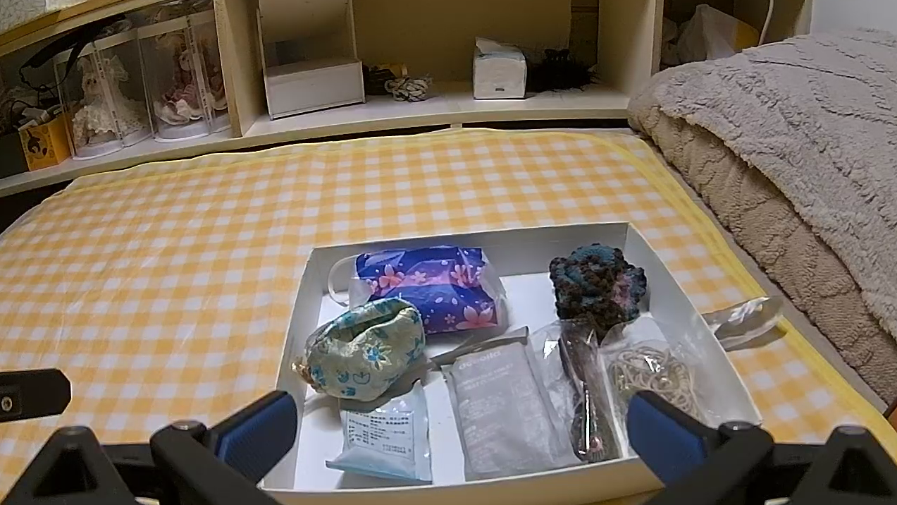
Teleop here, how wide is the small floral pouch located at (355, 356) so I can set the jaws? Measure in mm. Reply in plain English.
The true width of the small floral pouch located at (355, 356) is 65 millimetres.
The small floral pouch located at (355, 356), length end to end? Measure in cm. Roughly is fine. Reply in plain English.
Measured end to end, the small floral pouch located at (355, 356) is approximately 9 centimetres.
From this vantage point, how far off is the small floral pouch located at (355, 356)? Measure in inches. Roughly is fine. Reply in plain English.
Seen from the camera, the small floral pouch located at (355, 356) lies at a depth of 14 inches.
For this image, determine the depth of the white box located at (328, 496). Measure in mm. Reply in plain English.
Looking through the camera, the white box located at (328, 496) is about 269 millimetres away.
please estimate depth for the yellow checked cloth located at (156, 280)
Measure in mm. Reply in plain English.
The depth of the yellow checked cloth located at (156, 280) is 517 millimetres.
